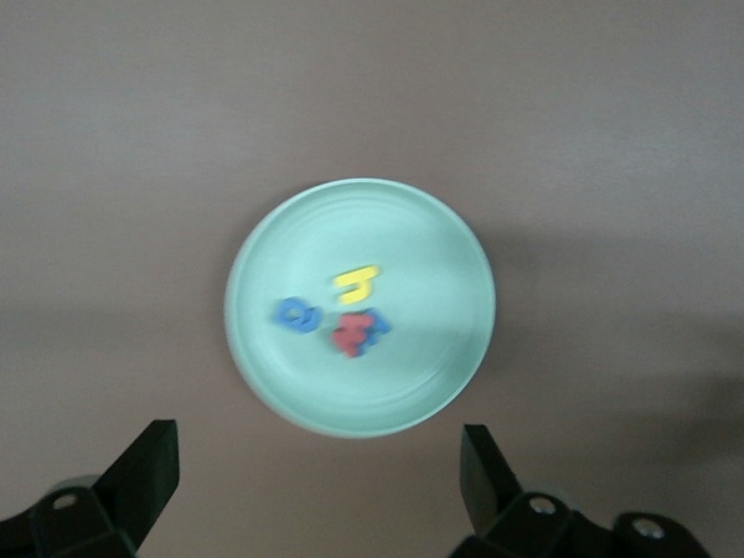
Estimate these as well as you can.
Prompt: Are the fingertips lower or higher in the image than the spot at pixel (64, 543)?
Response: higher

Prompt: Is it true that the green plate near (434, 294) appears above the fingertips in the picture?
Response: yes

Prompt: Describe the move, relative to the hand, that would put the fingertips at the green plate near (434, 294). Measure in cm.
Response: 7.6 cm to the right, 2.0 cm up and 22.1 cm forward

